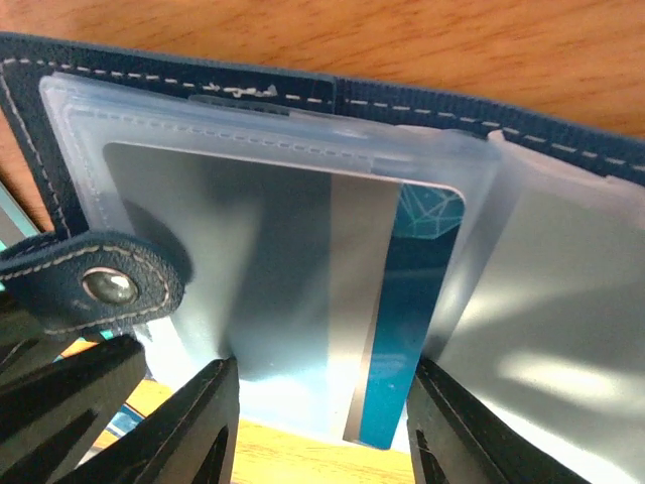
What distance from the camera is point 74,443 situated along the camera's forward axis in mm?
85

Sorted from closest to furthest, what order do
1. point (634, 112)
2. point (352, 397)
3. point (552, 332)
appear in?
point (634, 112)
point (552, 332)
point (352, 397)

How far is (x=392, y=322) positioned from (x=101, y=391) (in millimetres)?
63

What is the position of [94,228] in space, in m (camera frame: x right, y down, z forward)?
(-0.045, -0.002, 0.078)

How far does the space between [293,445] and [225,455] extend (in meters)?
0.075

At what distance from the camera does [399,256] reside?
0.064 meters

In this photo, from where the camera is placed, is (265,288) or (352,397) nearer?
(265,288)

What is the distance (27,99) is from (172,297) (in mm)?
41

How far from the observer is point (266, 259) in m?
0.072

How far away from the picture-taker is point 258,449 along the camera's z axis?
0.554 ft

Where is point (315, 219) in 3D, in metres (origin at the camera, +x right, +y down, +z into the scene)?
(-0.001, -0.003, 0.063)

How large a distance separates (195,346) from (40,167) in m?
0.054

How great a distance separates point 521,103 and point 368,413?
0.265 ft

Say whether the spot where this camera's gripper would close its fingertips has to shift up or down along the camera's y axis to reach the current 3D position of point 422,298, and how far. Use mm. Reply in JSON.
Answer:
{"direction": "up", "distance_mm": 23}

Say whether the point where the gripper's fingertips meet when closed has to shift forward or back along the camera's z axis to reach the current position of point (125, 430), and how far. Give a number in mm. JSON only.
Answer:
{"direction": "forward", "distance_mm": 111}

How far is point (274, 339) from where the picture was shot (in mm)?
89

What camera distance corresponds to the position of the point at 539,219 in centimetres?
5.6

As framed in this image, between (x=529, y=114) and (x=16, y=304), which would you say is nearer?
(x=529, y=114)

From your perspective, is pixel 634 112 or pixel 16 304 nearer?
pixel 634 112

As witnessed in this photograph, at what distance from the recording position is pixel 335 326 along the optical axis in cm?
8.0

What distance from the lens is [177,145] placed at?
6.0 centimetres

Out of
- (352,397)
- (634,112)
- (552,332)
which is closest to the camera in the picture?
(634,112)

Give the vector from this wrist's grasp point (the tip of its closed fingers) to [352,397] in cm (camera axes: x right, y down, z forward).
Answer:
(0.7, 0.6, 0.3)

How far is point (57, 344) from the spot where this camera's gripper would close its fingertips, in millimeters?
69

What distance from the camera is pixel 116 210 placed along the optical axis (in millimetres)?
73

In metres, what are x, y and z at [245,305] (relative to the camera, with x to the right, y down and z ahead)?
(-0.016, 0.014, 0.083)

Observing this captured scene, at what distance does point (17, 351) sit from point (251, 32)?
0.090 meters
